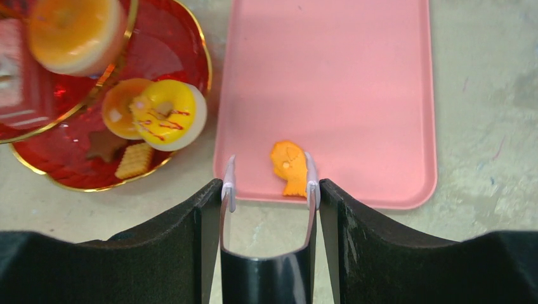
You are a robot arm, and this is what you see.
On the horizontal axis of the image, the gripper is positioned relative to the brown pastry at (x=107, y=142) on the right.
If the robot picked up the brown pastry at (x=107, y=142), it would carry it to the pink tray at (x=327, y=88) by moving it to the right in the frame.
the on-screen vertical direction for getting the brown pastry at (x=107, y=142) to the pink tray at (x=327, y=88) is up
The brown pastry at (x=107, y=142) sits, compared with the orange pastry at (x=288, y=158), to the left in the photo.
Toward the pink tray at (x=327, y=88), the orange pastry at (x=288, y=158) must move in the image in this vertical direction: up.
